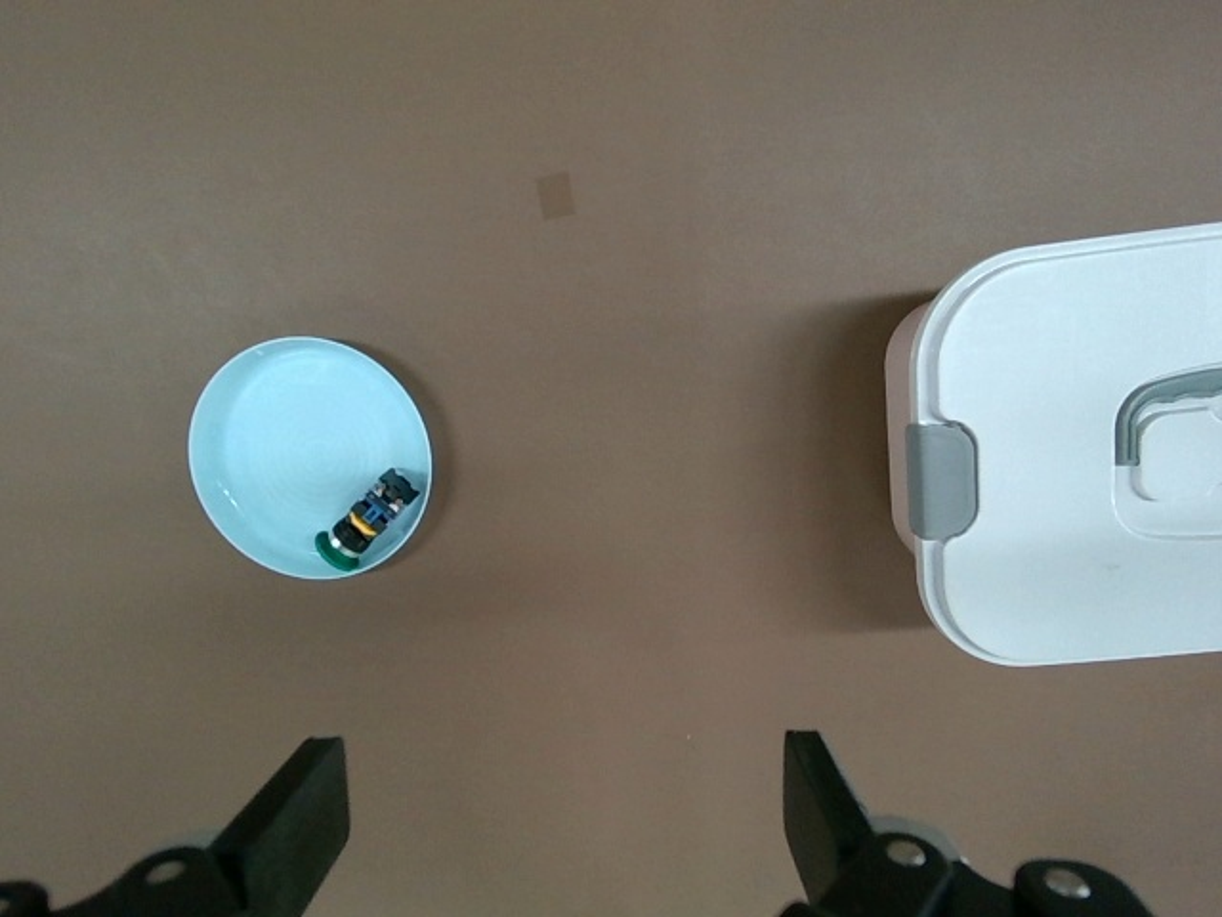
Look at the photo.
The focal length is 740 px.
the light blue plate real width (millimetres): 181
